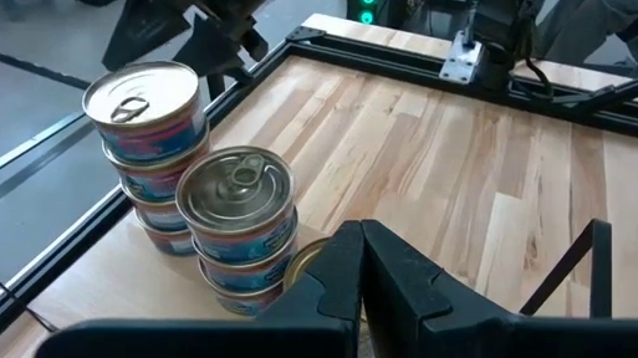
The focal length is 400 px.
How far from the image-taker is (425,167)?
0.56 m

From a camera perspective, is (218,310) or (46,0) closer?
(218,310)

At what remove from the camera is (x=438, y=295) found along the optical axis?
6.5cm

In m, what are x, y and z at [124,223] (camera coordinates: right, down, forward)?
(-0.220, 0.050, 0.462)

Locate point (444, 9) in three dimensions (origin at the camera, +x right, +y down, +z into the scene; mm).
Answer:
(802, -1083, 2516)

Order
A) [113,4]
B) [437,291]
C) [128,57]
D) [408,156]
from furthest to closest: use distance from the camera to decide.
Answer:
[113,4]
[408,156]
[128,57]
[437,291]

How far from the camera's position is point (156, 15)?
0.27m

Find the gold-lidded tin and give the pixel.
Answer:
(301, 259)

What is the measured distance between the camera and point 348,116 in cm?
64.9

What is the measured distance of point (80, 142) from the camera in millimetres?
2033

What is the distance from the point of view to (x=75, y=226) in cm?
47.1

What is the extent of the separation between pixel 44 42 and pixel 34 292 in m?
3.03

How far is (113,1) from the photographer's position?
3269 millimetres

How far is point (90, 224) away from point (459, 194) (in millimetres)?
456

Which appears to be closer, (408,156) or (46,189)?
(408,156)

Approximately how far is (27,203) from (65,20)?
192.8 cm

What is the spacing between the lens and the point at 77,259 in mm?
454

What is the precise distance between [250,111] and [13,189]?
1708 millimetres
